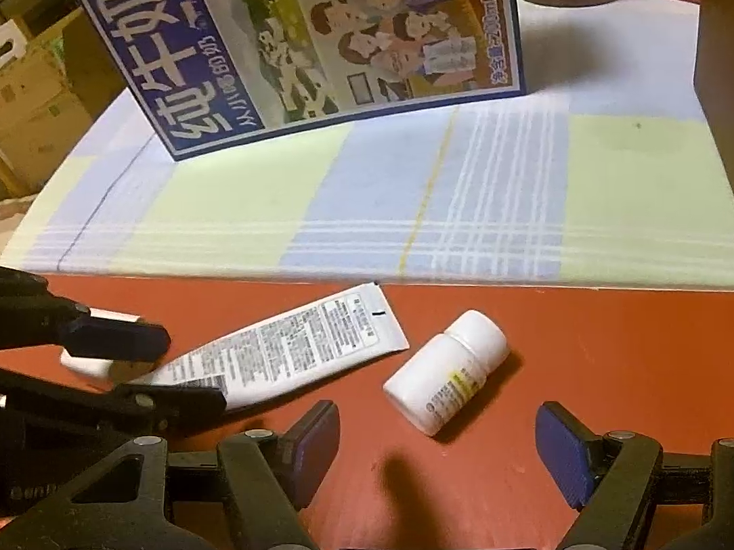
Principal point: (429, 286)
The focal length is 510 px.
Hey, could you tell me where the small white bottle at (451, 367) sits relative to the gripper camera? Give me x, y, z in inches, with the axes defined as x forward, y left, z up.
(7.3, -0.2, -1.1)
